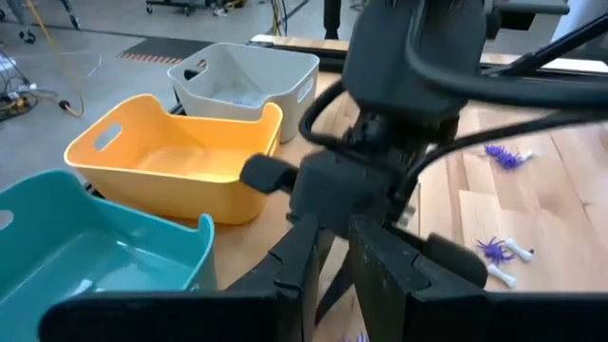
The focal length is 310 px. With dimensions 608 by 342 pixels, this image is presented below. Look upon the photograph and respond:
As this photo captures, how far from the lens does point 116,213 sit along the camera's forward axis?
0.290m

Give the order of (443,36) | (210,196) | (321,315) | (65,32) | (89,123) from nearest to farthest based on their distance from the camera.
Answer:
(443,36) < (321,315) < (210,196) < (89,123) < (65,32)

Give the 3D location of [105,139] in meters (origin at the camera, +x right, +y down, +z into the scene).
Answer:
(-0.228, -0.039, 0.346)

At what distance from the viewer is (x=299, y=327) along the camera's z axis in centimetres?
5.4

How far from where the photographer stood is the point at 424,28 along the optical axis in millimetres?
134

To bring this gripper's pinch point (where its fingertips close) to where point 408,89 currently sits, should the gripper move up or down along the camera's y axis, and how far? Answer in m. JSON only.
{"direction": "up", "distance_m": 0.057}

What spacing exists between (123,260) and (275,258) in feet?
0.943

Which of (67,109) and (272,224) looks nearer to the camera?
(272,224)

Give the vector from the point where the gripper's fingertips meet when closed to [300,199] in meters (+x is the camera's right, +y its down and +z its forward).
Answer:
(-0.013, -0.005, 0.057)

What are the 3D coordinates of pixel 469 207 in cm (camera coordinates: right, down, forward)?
(18.3, 3.8, 34.3)

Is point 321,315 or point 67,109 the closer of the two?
point 321,315

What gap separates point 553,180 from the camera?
37.2 cm

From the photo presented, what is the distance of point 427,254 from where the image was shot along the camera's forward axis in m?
0.190

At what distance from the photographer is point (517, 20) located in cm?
75.2

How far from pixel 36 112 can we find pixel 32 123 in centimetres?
15.6

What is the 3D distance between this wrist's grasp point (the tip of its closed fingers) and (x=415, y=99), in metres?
0.071

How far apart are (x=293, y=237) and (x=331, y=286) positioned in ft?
0.520

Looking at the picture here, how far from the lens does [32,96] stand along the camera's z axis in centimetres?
234.4

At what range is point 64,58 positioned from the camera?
9.457ft

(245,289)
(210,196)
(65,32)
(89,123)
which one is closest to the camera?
(245,289)

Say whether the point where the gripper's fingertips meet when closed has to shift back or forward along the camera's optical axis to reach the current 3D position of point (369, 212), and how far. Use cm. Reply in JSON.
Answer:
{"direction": "forward", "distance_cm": 4.5}

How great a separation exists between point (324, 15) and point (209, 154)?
8.159 ft

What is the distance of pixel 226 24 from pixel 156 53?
943mm

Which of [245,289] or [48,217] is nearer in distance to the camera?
[245,289]

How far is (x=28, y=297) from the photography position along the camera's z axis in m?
0.268

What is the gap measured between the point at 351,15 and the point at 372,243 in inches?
137.77

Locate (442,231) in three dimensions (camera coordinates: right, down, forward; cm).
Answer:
(14.1, 6.0, 32.0)
